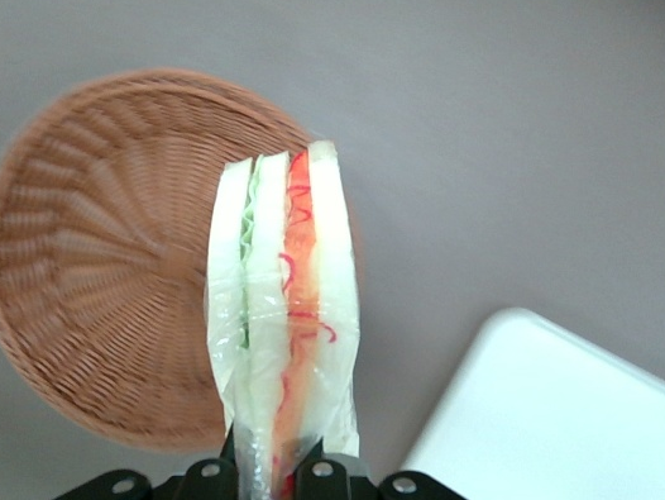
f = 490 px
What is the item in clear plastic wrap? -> It is a wrapped sandwich, or a model of one.
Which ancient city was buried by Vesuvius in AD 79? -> Pompeii
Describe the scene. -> A black gripper holds a sandwich in clear wrapping over a plain grey surface. A round woven basket sits behind it on the left, and a pale object with a rounded corner lies at the lower right.
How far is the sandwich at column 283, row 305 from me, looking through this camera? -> The camera is 14.5 centimetres from the sandwich at column 283, row 305.
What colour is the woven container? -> The woven container is brown.
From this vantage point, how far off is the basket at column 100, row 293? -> 40.8 centimetres.
